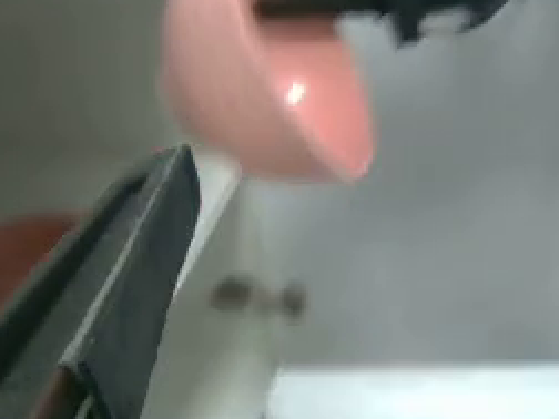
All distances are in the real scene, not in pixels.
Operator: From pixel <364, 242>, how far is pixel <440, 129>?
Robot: Looks like 14.8cm.
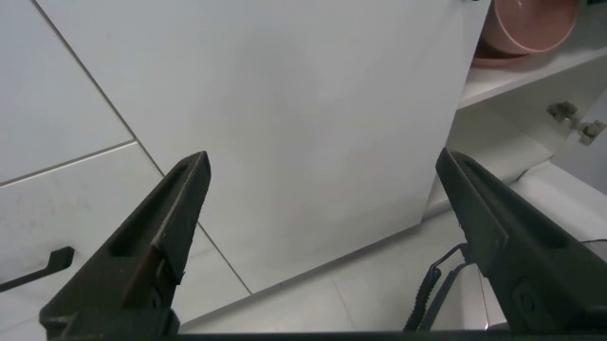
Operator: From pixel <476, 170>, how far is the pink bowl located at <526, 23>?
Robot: Looks like 51.3cm.
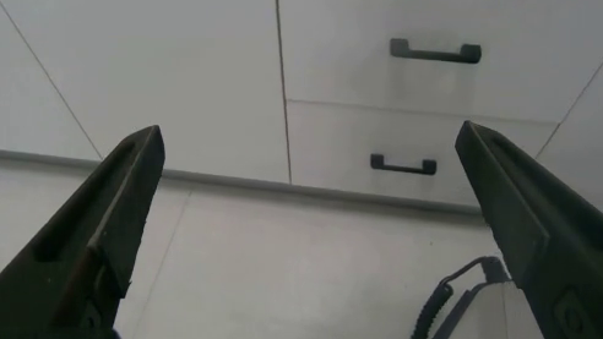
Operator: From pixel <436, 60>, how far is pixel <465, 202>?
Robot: Looks like 33.6cm.
